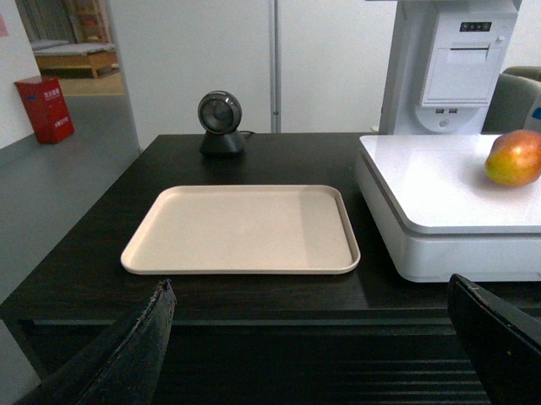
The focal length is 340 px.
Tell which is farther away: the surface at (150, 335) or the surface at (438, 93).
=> The surface at (438, 93).
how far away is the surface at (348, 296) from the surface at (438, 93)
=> 40.7 centimetres.
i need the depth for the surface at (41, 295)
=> 38.6 centimetres.
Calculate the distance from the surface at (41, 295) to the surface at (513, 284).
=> 53.7 centimetres.
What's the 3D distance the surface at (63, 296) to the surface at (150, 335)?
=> 38.4 centimetres.
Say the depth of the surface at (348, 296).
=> 37.9 centimetres.
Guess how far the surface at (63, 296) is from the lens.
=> 38.5 centimetres.
